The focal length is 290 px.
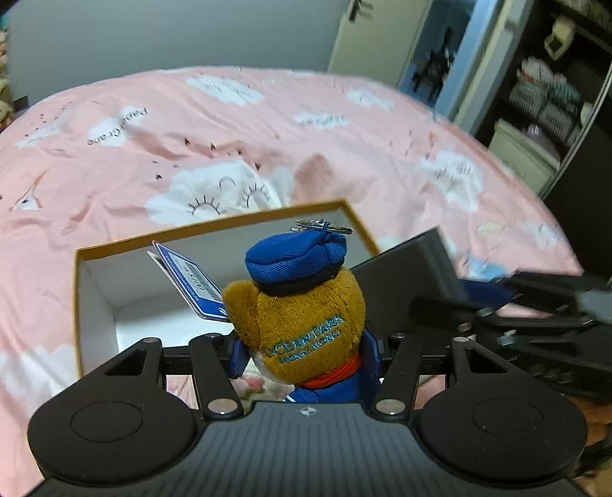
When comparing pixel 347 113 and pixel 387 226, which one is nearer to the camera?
pixel 387 226

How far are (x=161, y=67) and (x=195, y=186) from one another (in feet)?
5.310

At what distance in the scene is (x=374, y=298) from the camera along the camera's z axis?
0.557 ft

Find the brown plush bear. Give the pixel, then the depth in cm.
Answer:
[302, 325], 11.0 cm

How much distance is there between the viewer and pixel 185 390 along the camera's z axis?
0.226 m

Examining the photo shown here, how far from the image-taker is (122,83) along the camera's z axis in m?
0.596

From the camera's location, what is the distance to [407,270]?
0.511ft

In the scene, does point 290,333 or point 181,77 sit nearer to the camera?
point 290,333

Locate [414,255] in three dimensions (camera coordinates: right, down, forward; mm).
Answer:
(61, 0, 153)

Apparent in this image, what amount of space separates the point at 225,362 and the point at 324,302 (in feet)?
0.147

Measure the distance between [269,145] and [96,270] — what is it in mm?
328

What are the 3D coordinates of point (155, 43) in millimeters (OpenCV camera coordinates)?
(-922, -1290, 1194)

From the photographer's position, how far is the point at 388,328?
0.164 meters

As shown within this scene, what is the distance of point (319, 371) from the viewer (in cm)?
11.2

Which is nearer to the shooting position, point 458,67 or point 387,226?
point 387,226

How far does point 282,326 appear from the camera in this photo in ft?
0.360

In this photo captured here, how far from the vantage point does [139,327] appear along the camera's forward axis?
0.920 feet

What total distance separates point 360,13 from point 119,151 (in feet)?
6.535

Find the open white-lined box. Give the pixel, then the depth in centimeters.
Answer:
(100, 306), 23.6 centimeters
